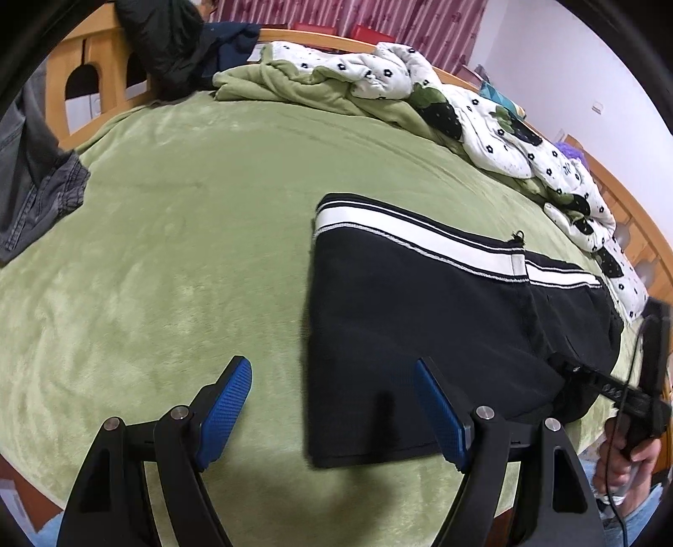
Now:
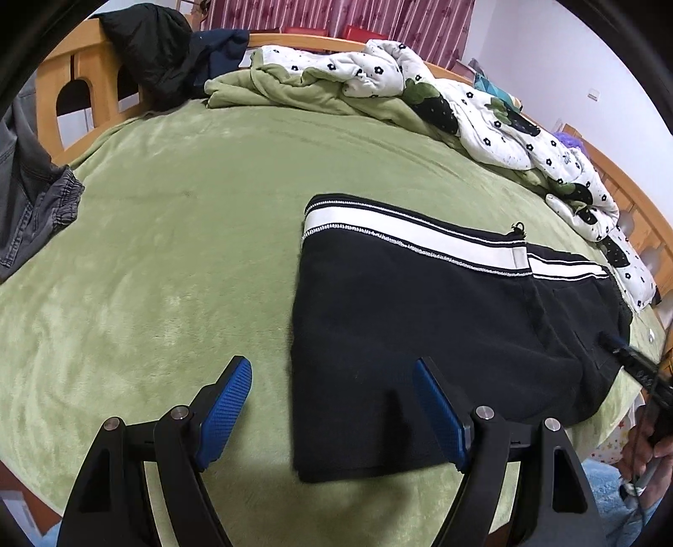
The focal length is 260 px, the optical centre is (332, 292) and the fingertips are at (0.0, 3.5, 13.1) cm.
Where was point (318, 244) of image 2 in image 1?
[331, 242]
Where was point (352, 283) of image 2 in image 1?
[363, 280]
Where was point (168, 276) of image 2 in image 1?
[181, 266]
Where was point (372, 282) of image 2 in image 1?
[382, 280]
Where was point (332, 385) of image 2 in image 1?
[345, 375]
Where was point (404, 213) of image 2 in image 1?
[411, 216]
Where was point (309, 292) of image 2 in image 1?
[323, 289]
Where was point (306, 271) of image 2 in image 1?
[319, 267]
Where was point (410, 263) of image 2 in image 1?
[417, 265]
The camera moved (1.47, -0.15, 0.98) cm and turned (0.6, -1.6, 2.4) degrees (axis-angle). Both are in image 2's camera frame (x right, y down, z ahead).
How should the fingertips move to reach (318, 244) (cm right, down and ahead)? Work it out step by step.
Match in image 1: (331, 242)
Lens distortion: small
With the camera's turn undone = (331, 242) rotated by (-0.6, 1.6, -2.4) degrees = (336, 245)
Shift in x = 336 - 318 = 18 px
Pixels from centre = 336 - 332 = 4 px
Depth = (focal length * move right - pixels from centre * move ahead) / shift = (260 * 1.47 - 4 * 0.98) / 18 = (382.2 - 3.92) / 18 = 378.28 / 18 = 21.0 cm
Right of the camera = (x - centre x) * depth / focal length = (318 - 332) * 21.0 / 260 = -1.1 cm
Down from the camera = (y - centre y) * depth / focal length = (244 - 292) * 21.0 / 260 = -3.9 cm
Offset = (right, down, depth) - fingertips = (-1.1, -3.9, 21.0) - (0.0, 3.5, 13.1) = (-1.1, -7.4, 7.9) cm
Between the fingers? no
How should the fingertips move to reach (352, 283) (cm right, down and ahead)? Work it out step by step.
Match in image 1: (363, 280)
Lens distortion: small
With the camera's turn undone = (363, 280) rotated by (-0.6, 1.6, -2.4) degrees = (370, 281)
Shift in x = 370 - 352 = 18 px
Pixels from centre = 370 - 332 = 38 px
Depth = (focal length * move right - pixels from centre * move ahead) / shift = (260 * 1.47 - 38 * 0.98) / 18 = (382.2 - 37.24) / 18 = 344.96 / 18 = 19.2 cm
Right of the camera = (x - centre x) * depth / focal length = (352 - 332) * 19.2 / 260 = 1.5 cm
Down from the camera = (y - centre y) * depth / focal length = (283 - 292) * 19.2 / 260 = -0.7 cm
Offset = (right, down, depth) - fingertips = (1.5, -0.7, 19.2) - (0.0, 3.5, 13.1) = (1.5, -4.2, 6.1) cm
Between the fingers? no
